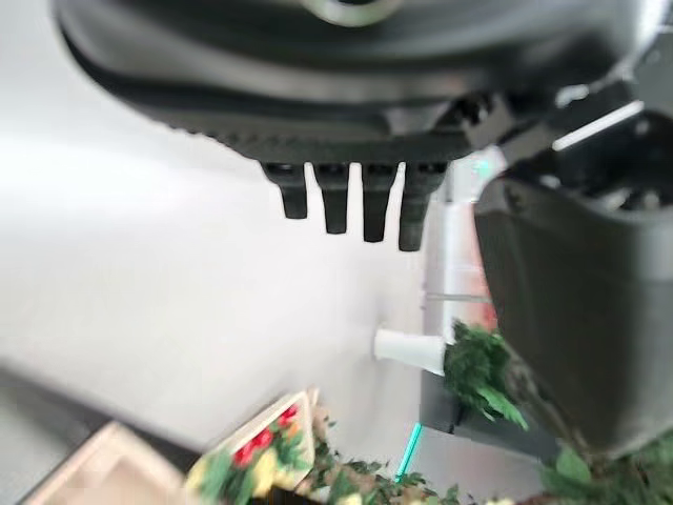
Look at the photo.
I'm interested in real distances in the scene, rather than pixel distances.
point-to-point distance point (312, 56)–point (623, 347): 72 millimetres.
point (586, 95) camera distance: 52 millimetres.
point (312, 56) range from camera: 44 millimetres.
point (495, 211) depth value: 64 millimetres.
